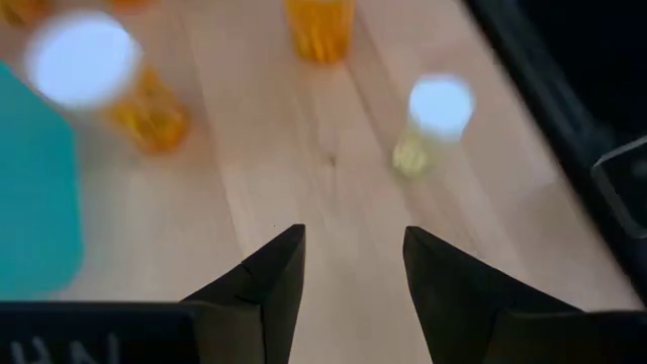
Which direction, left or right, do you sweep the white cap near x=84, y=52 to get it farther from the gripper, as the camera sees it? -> left
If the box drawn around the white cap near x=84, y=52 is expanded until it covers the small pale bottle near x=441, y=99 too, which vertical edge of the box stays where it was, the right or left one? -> left
